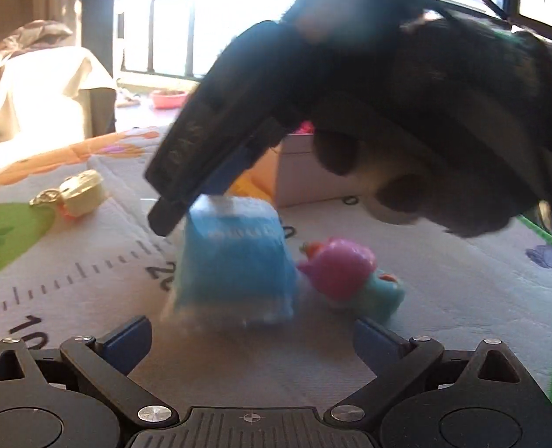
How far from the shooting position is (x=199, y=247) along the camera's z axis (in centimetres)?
15.1

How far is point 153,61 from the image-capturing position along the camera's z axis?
3.217 metres

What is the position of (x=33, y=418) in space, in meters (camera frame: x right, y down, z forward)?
(-0.049, 0.040, 0.044)

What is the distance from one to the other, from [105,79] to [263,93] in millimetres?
879

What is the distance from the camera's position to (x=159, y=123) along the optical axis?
227.1 cm

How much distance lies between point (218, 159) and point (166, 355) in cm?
10.3

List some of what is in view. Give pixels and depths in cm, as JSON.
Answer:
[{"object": "blue tissue pack", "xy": [235, 264], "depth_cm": 15.0}, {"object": "cream clock-shaped keychain", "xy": [82, 194], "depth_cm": 22.5}, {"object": "printed mat", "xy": [31, 257], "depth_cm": 19.2}]

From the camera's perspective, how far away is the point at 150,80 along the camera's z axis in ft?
10.187

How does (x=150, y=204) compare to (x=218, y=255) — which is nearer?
(x=218, y=255)

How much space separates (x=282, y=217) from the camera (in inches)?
11.11

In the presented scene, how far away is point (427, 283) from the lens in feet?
0.756

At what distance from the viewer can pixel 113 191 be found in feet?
0.946

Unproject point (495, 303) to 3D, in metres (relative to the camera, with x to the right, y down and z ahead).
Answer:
(0.180, 0.061, 0.217)

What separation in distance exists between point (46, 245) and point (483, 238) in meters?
0.413

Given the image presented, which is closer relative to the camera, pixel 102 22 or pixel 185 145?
pixel 185 145

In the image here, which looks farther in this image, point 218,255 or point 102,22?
point 102,22

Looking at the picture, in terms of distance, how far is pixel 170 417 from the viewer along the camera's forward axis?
0.056 m

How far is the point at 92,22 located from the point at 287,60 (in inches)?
55.34
